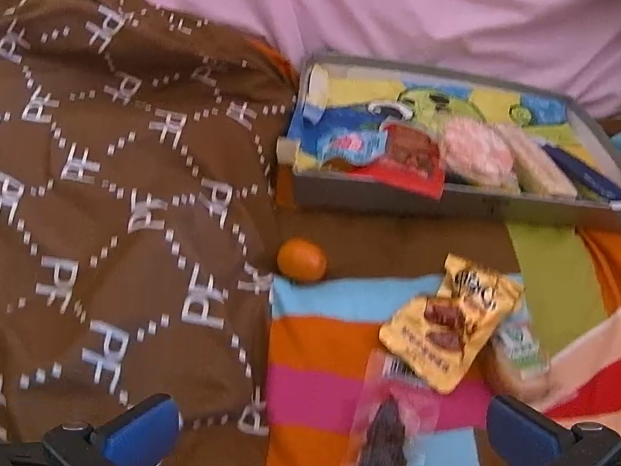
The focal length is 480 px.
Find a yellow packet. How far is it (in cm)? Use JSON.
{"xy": [439, 334], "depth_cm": 31.7}
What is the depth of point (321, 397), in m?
0.282
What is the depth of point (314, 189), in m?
0.375
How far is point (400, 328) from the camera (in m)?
0.318
